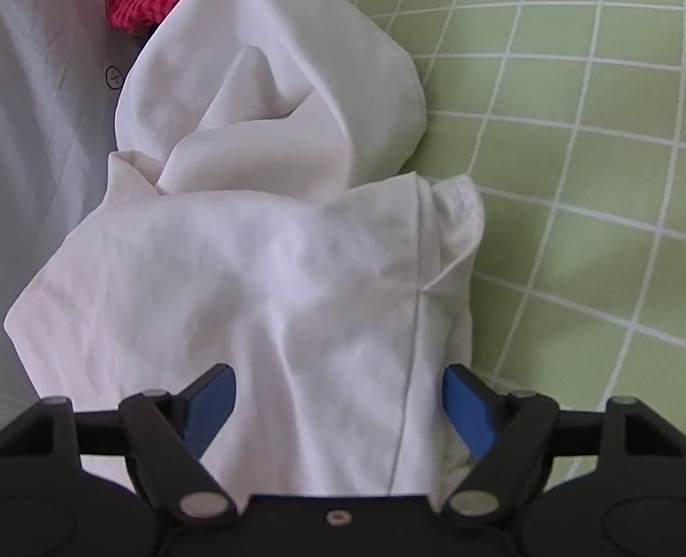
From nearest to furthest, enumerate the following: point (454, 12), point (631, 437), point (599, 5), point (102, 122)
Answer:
point (631, 437) < point (599, 5) < point (454, 12) < point (102, 122)

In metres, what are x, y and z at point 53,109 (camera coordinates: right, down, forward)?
(-0.289, -0.165, 0.374)

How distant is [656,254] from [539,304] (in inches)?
1.99

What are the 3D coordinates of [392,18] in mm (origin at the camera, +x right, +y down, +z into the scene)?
(32, -166, 263)

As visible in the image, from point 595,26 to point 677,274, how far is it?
0.402 ft

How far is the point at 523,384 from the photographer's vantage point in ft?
0.540

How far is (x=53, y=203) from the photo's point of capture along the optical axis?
423 mm

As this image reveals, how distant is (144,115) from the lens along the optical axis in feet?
0.842

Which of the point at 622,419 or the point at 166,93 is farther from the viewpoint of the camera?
the point at 166,93

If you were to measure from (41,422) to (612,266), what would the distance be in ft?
0.592

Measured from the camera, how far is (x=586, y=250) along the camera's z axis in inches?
6.29

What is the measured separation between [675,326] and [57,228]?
0.530 m

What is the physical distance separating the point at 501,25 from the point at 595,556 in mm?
240

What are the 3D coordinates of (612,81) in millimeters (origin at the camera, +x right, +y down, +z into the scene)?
(116, -84, 162)

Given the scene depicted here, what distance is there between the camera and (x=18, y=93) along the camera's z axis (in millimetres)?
350

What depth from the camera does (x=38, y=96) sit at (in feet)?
1.187

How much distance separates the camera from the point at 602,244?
6.12 inches

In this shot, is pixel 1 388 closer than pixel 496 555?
No

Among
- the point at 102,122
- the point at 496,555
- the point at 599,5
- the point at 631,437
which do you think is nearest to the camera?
the point at 496,555

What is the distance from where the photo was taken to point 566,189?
169 millimetres

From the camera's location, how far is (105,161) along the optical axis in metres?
0.430

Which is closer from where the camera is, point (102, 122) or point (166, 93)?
point (166, 93)

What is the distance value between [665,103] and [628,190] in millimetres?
43
